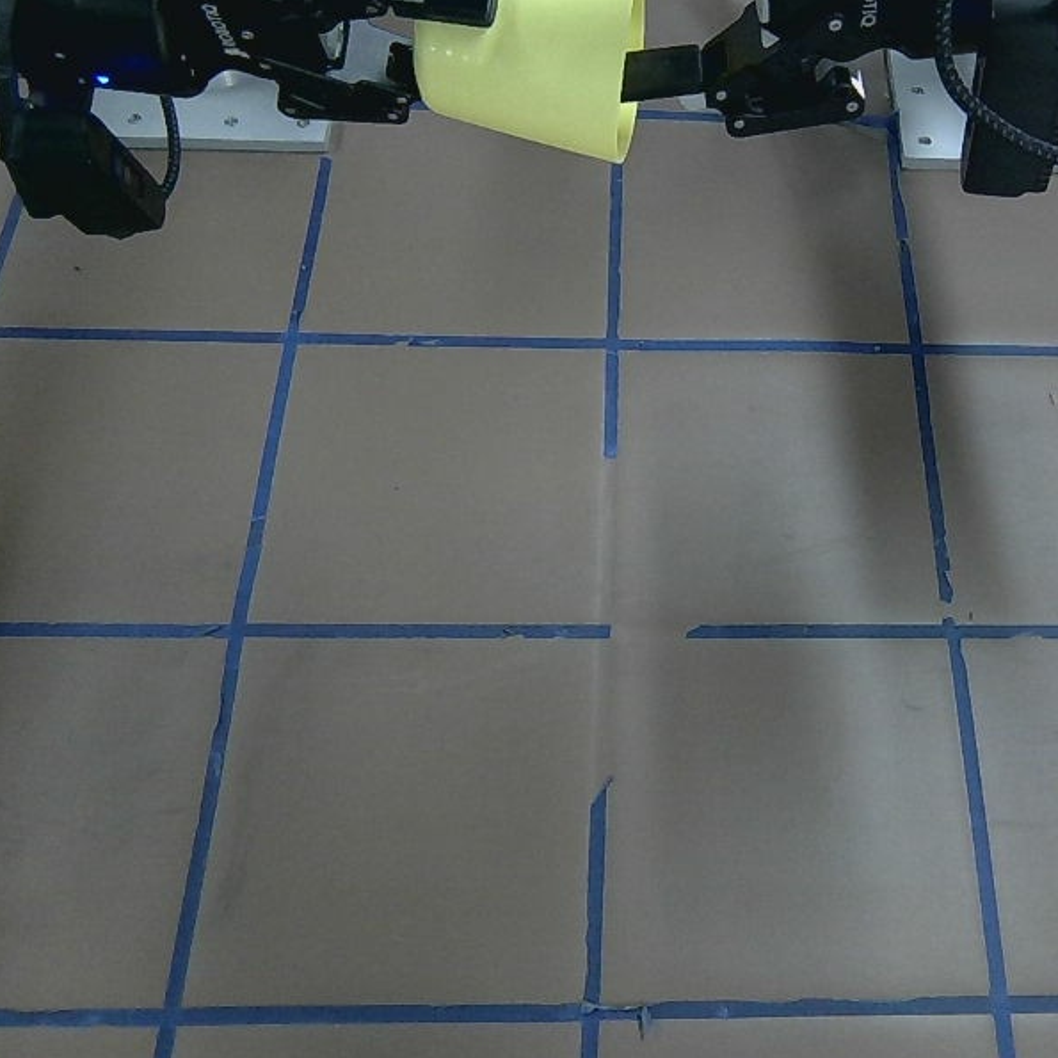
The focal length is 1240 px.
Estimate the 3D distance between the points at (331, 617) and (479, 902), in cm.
21.8
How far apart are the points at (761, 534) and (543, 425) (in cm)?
18.6
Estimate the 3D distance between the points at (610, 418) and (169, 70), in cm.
48.8
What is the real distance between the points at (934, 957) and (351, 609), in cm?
44.3
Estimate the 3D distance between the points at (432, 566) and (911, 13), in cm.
55.0
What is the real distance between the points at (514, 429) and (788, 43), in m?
0.504
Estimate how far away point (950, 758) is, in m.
0.820
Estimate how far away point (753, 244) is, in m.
1.029
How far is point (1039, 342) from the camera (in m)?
0.988
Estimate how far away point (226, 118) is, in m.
1.047
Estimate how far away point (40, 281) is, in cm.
97.8
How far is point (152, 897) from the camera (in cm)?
75.4
